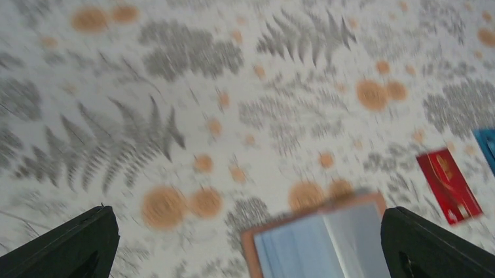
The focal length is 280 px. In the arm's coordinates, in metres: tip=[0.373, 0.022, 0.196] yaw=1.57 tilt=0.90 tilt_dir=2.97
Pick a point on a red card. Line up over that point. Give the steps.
Red card: pixel (450, 189)
Where the gripper would land: (209, 243)
Offset right in the picture ≈ 0.286 m
Offset up in the picture ≈ 0.058 m
Picture right, in the arm's axes = (cos(yaw), sin(yaw)) = (cos(1.57), sin(1.57)) = (0.001, 1.000)
Picture up, in the arm's axes = (-sin(yaw), cos(yaw)) = (-1.000, 0.001)
Move = offset right × picture right + offset up × picture up = 0.286 × (0.001, 1.000) + 0.058 × (-1.000, 0.001) = (-0.058, 0.286) m
New position = tip + move = (0.373, 0.022) + (-0.058, 0.286) = (0.315, 0.308) m
Length of the move = √((-0.058)² + 0.286²) = 0.292 m
Lined up to begin with (within 0.02 m)? 0.292 ≥ 0.02, so no
